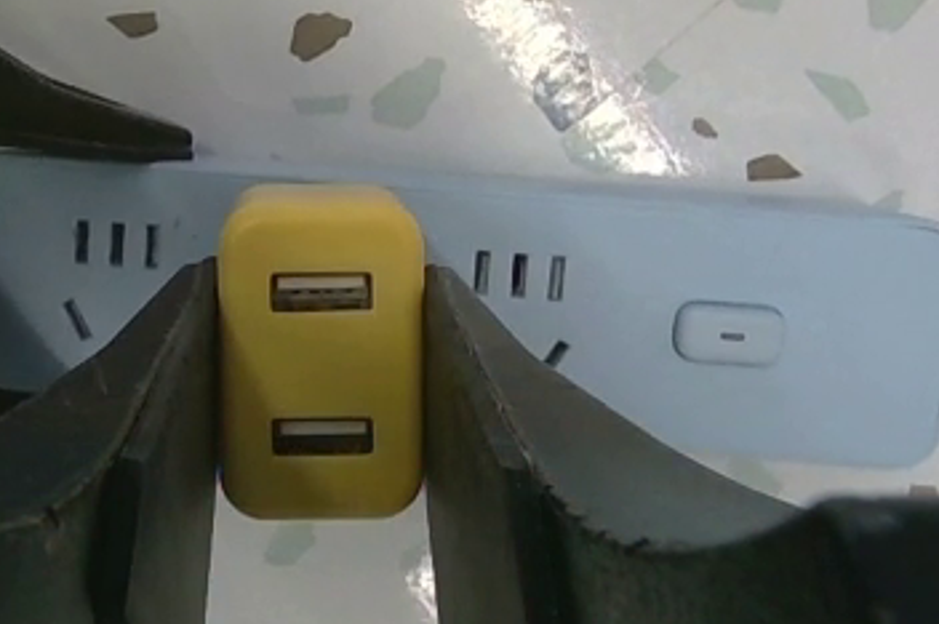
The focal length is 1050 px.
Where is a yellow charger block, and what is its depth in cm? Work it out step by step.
Position in the image: (318, 257)
Edges: (321, 188), (321, 516)
Size in the image = 516 - 188 = 328 px
Real size ≈ 4.1 cm
Depth = focal length * real size / size in the image = 1050 * 4.1 / 328 = 13.1 cm
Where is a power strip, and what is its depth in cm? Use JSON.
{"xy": [809, 308], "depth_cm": 18.1}
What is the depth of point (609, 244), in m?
0.18
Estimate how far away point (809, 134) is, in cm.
20.0
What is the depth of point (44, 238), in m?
0.18
